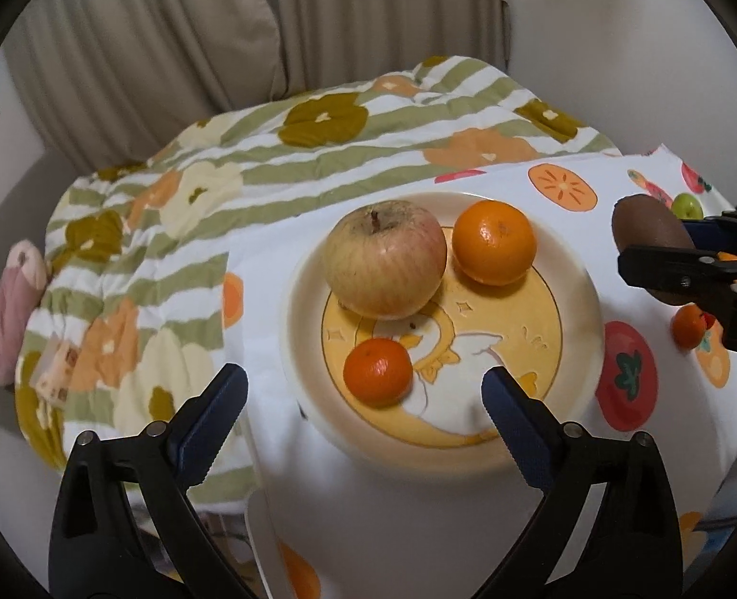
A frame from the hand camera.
[request] Looking from the camera, how much further away is the spot at pixel x=223, y=199 than the spot at pixel x=124, y=380?
[reply] about 20.7cm
[request] the spot at pixel x=327, y=449 or the spot at pixel x=563, y=162 nearer to camera
[reply] the spot at pixel x=327, y=449
[request] Judging from the image, how far is the spot at pixel x=223, y=199 from the spot at pixel x=563, y=162?
[reply] about 65.8cm
